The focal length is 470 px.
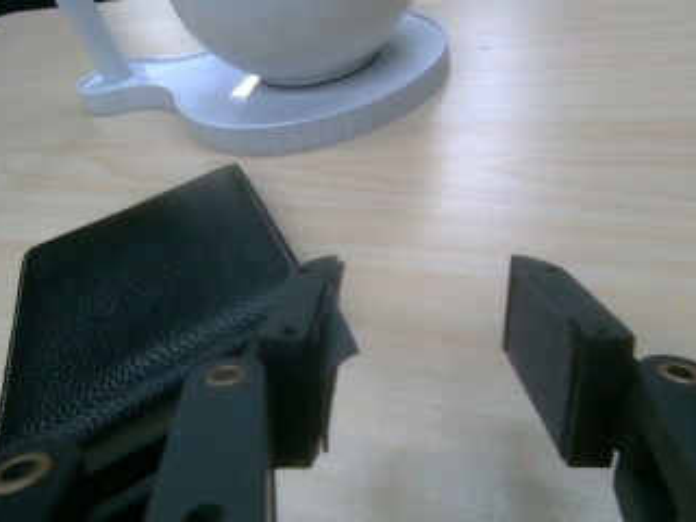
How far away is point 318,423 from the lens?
7.6 cm

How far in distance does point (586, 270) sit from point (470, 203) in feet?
0.173

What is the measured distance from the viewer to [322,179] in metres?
0.220

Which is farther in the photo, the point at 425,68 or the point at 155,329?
the point at 425,68

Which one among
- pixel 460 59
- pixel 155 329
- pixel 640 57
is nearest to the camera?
pixel 155 329

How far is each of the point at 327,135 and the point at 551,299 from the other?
180mm

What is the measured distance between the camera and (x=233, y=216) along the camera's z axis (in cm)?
19.2

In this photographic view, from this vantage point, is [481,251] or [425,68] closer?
[481,251]

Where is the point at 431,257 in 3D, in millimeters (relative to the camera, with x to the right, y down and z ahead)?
(30, -1, 166)

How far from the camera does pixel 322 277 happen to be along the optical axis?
91 millimetres

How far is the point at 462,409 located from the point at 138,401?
0.280 feet

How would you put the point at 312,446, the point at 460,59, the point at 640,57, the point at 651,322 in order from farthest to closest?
the point at 460,59
the point at 640,57
the point at 651,322
the point at 312,446

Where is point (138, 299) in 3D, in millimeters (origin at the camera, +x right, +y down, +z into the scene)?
(-72, 13, 169)

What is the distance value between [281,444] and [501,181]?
14.4 cm

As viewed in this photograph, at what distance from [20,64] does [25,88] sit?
8.6cm

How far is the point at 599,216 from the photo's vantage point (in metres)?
0.159

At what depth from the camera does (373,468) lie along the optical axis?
0.120m

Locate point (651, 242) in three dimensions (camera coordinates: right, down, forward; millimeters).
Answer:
(98, -6, 145)

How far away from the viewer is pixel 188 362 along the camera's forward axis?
0.464 feet

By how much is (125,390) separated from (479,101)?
0.199 meters

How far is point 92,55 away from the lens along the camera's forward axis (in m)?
0.325

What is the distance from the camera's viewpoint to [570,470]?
0.107 meters
